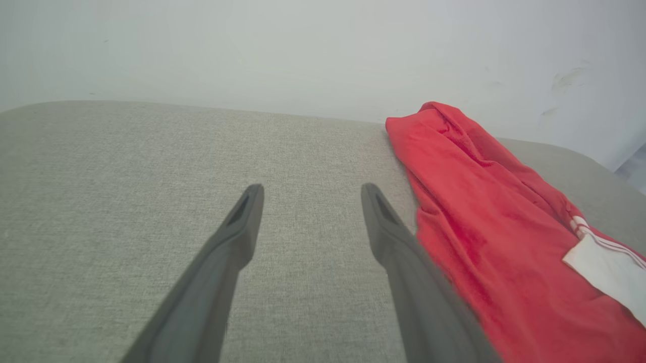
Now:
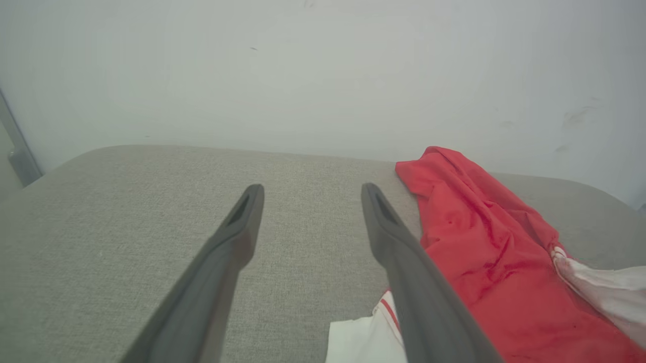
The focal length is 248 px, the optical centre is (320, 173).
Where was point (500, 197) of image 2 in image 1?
[498, 160]
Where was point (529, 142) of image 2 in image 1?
[517, 106]
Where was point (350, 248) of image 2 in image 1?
[331, 219]
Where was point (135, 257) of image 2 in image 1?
[51, 238]
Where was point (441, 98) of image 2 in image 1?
[433, 52]
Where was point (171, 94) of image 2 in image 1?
[115, 39]
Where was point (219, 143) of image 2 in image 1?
[179, 101]
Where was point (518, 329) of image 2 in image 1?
[528, 311]
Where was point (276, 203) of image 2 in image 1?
[241, 168]
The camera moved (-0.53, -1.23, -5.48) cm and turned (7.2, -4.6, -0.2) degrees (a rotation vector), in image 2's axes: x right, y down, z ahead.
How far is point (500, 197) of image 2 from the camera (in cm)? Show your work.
In image 1: (498, 160)
Lens distortion: small
With the camera's turn undone = (498, 160) rotated by (-7.2, 4.6, 0.2) degrees = (530, 192)
Parallax in x = 530 - 500 = 30 px
Pixels from centre = 530 - 320 = 210 px
Depth = (focal length * move right - pixels from centre * move ahead) / parallax = (248 * (-0.53) - 210 * (-5.48)) / 30 = (-131.44 - (-1150.8)) / 30 = 1019.36 / 30 = 34.0 cm
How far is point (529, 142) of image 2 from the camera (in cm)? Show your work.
In image 1: (517, 106)
Lens distortion: too large to triangulate
Estimated depth ~ 65.6 cm
